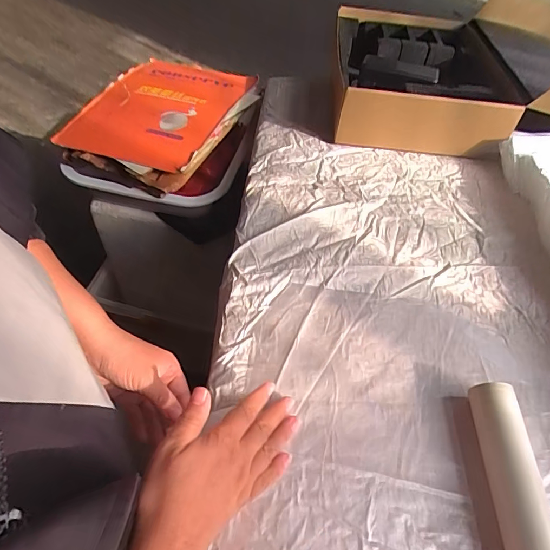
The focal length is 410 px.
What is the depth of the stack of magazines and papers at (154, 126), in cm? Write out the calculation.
Opposite edges: (51, 141), (258, 79)
Real size ≈ 38.2 cm
Apparent size = sqrt((258 - 51)^2 + (141 - 79)^2) = 216 px
Distance from the camera = focal length * real size / apparent size = 410 * 38.2 / 216 = 72.5 cm
